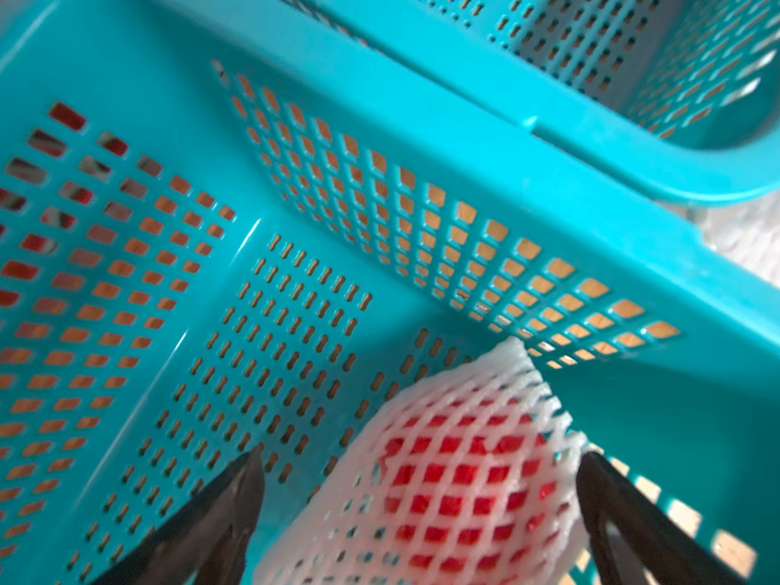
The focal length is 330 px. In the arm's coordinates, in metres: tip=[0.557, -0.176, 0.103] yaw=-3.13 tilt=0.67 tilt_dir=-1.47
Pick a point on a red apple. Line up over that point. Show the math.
Red apple: at (455, 476)
Going straight down, the gripper lands at: (427, 446)
Offset right in the picture ≈ 0.009 m
Offset up in the picture ≈ -0.008 m
Picture right, in the arm's axes = (cos(yaw), sin(yaw)) = (cos(-3.13), sin(-3.13)) = (-1.000, -0.012)
Picture up, in the arm's axes = (-sin(yaw), cos(yaw)) = (0.012, -1.000)
Move = offset right * picture right + offset up * picture up = 0.009 * (-1.000, -0.012) + (-0.008) * (0.012, -1.000) = (-0.009, 0.008) m
Goal = tip + move = (0.557, -0.176) + (-0.009, 0.008) = (0.548, -0.168) m
Distance to move = sqrt((-0.009)^2 + 0.008^2) = 0.012 m
Already lined up (within 0.02 m)? 0.012 < 0.02, so yes
